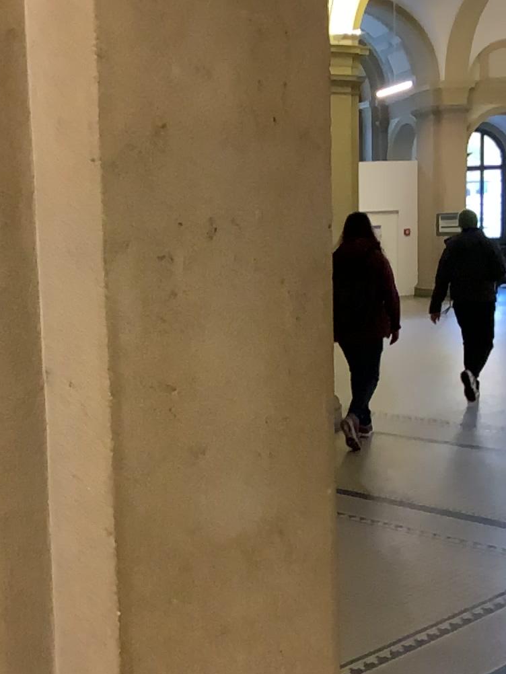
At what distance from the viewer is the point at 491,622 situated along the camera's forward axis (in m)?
4.33

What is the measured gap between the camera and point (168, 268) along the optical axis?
172 centimetres

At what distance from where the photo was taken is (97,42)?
5.23ft

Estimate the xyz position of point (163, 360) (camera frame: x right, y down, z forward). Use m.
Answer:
(-0.15, 0.04, 1.73)

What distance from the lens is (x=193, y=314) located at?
177cm

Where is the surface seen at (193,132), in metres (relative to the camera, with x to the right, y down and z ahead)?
(-0.10, -0.33, 1.74)

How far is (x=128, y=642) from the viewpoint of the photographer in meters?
1.71

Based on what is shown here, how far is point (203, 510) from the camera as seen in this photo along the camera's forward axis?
1809 millimetres

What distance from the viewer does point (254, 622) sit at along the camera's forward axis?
190 cm

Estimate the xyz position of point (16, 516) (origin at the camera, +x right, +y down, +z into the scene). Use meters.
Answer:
(-0.40, 0.30, 1.78)

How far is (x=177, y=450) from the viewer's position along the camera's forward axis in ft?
5.78

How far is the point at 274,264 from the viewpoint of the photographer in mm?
1866
